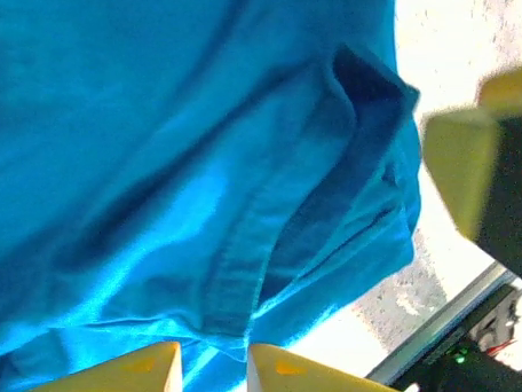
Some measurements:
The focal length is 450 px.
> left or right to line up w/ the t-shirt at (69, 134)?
Left.
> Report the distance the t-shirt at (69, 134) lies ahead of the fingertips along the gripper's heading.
About 3.2 inches.
